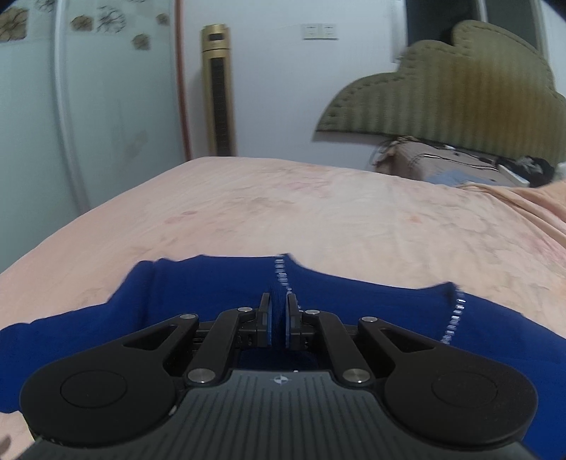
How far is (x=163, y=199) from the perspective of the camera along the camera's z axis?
17.80 inches

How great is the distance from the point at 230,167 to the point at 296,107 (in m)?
0.81

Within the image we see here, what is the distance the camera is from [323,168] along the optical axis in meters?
0.58

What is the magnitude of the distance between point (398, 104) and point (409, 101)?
64mm

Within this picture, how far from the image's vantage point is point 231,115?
1.09m

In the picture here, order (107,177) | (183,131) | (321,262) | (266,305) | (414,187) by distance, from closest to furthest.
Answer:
(266,305) < (321,262) < (414,187) < (107,177) < (183,131)

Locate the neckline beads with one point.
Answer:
(455, 318)

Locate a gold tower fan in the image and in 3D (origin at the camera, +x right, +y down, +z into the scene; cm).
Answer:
(218, 92), at (-27.1, -62.9, 100.3)

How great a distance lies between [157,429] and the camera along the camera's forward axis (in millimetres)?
37

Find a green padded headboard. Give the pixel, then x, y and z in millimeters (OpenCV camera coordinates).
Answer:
(460,88), at (910, -750, 946)

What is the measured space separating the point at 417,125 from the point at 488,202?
33.98 inches

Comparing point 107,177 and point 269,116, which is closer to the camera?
point 107,177

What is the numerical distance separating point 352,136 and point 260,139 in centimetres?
48.4

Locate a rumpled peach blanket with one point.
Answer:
(531, 202)

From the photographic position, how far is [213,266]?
0.28 meters

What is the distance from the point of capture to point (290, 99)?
3.932 feet

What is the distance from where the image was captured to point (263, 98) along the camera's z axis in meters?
1.22

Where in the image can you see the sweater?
[212, 294]

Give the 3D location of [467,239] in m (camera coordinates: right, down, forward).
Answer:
(0.278, 0.003, 0.320)

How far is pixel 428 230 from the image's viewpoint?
13.54 inches

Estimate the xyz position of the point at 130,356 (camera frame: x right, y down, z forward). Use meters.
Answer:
(-0.041, 0.032, 0.058)

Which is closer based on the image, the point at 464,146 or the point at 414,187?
the point at 414,187
